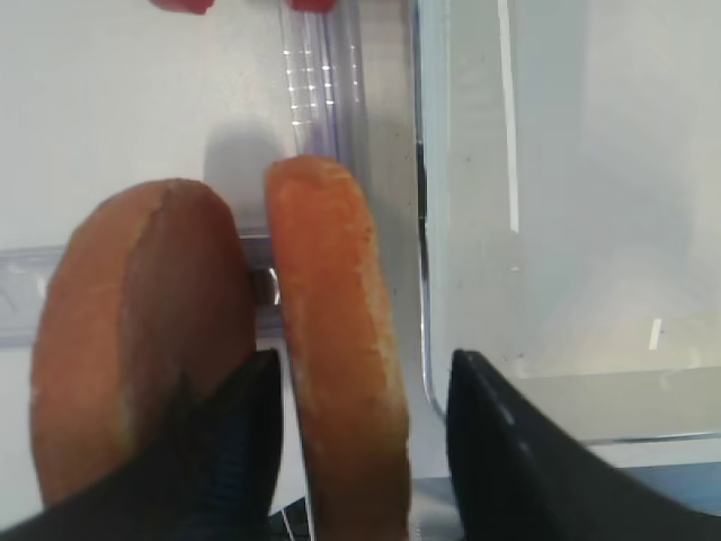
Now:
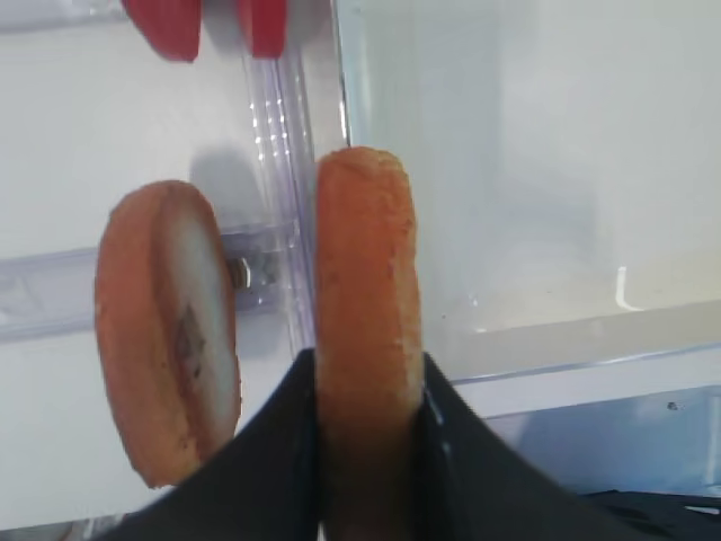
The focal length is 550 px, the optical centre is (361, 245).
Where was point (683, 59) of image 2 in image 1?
out of view
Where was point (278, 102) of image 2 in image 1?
[324, 67]
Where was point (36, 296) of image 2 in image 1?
[15, 300]
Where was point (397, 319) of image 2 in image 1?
moved
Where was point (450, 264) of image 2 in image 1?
[533, 289]
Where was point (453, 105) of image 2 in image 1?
[562, 82]
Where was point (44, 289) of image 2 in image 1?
[24, 291]
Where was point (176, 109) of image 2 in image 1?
[188, 73]
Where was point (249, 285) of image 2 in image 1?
[275, 302]
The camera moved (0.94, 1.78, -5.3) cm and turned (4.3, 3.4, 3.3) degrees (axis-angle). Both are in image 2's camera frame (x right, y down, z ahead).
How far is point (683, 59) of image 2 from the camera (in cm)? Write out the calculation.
Match in image 1: out of view, so can't triangulate
Depth by eye ≈ 22.1 cm
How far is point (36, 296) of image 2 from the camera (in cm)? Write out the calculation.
Match in image 1: (15, 300)
Lens distortion: small
Without the rotation = (15, 300) rotated by (-4.3, -3.4, -3.3) degrees = (-32, 367)
Shift in y = 367 - 296 = 71 px
Pixels from centre = 367 - 245 = 122 px
Depth = (focal length · move down - pixels from centre · move ahead) / shift = (550 · 1.78 - 122 · (-5.3)) / 71 = (979 - (-646.6)) / 71 = 1625.6 / 71 = 22.9 cm
